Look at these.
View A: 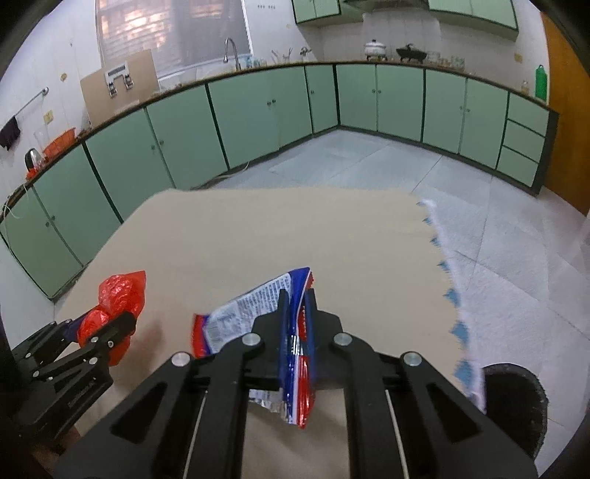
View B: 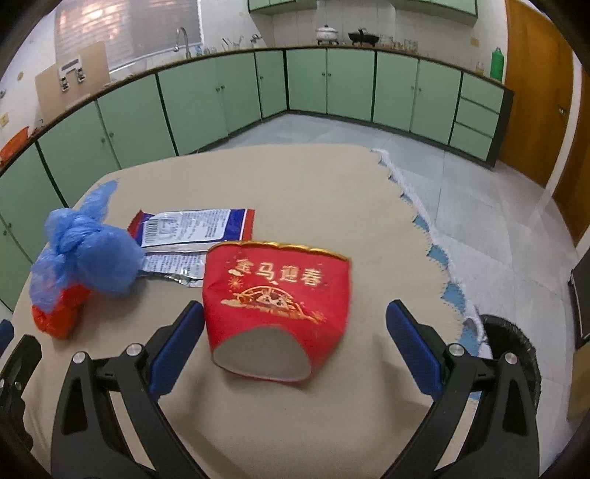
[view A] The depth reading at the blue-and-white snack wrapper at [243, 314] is 13.7 cm.
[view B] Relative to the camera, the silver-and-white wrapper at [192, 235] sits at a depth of 17.2 cm.
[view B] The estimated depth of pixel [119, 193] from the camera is 25.9 cm.
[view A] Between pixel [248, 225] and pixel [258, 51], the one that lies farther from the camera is pixel [258, 51].
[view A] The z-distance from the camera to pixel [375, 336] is 16.4 cm.
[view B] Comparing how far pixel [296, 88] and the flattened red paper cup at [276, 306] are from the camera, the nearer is the flattened red paper cup at [276, 306].
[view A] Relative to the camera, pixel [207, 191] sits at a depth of 39.4 cm.
